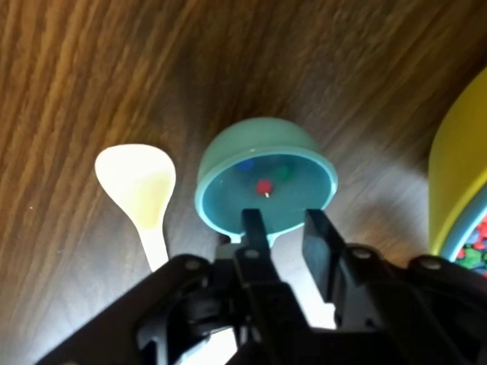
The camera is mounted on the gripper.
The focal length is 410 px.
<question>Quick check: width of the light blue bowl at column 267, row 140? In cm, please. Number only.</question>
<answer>6.0</answer>
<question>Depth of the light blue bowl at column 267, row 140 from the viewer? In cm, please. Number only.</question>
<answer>16.0</answer>
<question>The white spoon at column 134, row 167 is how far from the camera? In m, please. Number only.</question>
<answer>0.195</answer>
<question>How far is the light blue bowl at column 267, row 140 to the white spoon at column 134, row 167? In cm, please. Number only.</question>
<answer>6.9</answer>
